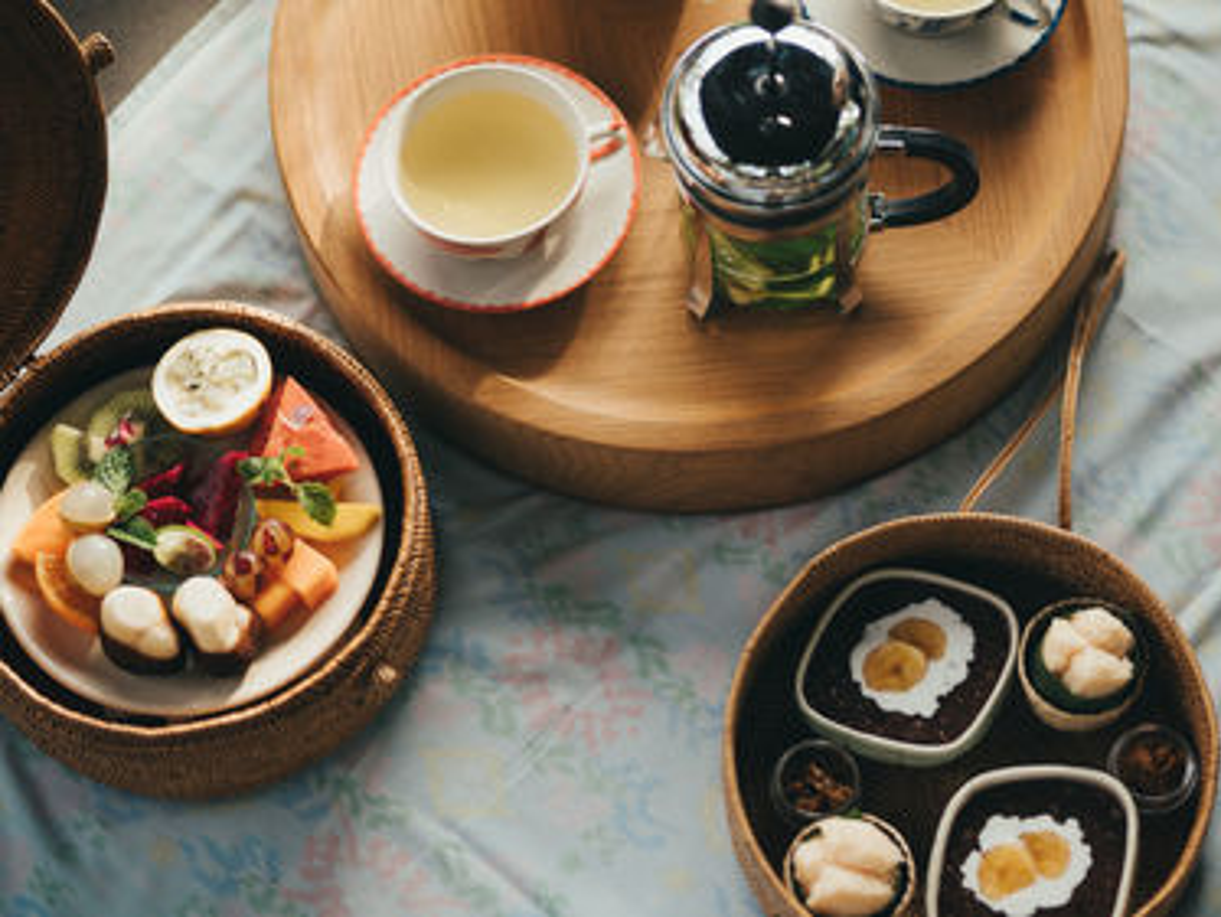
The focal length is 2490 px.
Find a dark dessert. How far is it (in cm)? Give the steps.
Location: (909, 660)
Edge pixels: (801, 686), (1010, 634)
Span in the image = sqrt((1010 - 801)^2 + (686 - 634)^2) = 215 px
True span ≈ 11.0 cm
Distance = focal length * true span / span in the image = 2490 * 11.0 / 215 = 127.4 cm
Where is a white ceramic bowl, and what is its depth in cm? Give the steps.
Location: (896, 745)
Edge pixels: (814, 729), (1016, 628)
Span in the image = sqrt((1016 - 814)^2 + (729 - 628)^2) = 226 px
True span ≈ 11.3 cm
Distance = focal length * true span / span in the image = 2490 * 11.3 / 226 = 124.5 cm
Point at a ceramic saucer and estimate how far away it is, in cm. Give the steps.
Location: (520, 272)
Edge pixels: (364, 236), (638, 190)
Span in the image = sqrt((638 - 364)^2 + (236 - 190)^2) = 278 px
True span ≈ 14.1 cm
Distance = focal length * true span / span in the image = 2490 * 14.1 / 278 = 126.3 cm
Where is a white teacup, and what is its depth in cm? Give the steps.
Location: (491, 158)
Edge pixels: (393, 190), (608, 122)
Span in the image = sqrt((608 - 393)^2 + (190 - 122)^2) = 225 px
True span ≈ 11.5 cm
Distance = focal length * true span / span in the image = 2490 * 11.5 / 225 = 127.3 cm
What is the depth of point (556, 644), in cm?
133.4
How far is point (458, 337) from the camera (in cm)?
127.5
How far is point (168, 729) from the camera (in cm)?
119.8
